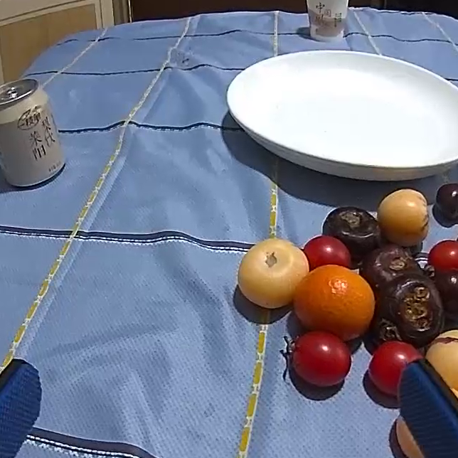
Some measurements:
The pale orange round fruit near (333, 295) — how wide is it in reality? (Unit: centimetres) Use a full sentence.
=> For the pale orange round fruit near (333, 295), the width is 4.5 centimetres.
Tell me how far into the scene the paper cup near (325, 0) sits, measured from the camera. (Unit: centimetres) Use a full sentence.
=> The range from the camera to the paper cup near (325, 0) is 57.2 centimetres.
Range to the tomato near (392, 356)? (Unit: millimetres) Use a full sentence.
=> In this image, the depth of the tomato near (392, 356) is roughly 210 millimetres.
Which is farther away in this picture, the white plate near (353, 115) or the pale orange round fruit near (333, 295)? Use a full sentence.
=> For the white plate near (353, 115) versus the pale orange round fruit near (333, 295), the deeper object is the white plate.
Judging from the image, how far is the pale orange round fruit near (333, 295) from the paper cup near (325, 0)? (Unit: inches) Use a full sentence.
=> The 3D distance between the pale orange round fruit near (333, 295) and the paper cup near (325, 0) comes to 21.0 inches.
